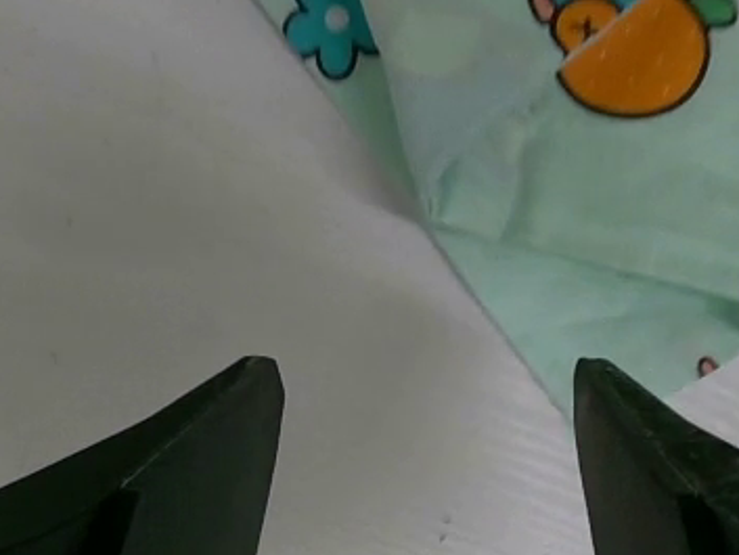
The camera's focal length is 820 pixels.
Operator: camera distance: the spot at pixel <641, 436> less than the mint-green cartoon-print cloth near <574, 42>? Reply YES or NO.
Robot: YES
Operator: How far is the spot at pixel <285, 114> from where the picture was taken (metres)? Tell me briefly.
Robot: Along the camera's viewing axis, the spot at pixel <285, 114> is 0.181 metres out.
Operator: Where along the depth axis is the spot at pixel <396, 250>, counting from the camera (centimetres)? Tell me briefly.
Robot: In camera coordinates, the spot at pixel <396, 250> has a depth of 18.4 centimetres.
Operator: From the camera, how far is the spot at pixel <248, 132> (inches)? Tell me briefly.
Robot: Seen from the camera, the spot at pixel <248, 132> lies at a depth of 7.2 inches.
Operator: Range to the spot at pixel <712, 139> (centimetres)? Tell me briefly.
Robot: The z-distance from the camera to the spot at pixel <712, 139> is 17.5 centimetres.
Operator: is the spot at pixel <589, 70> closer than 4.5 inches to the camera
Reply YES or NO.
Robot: NO
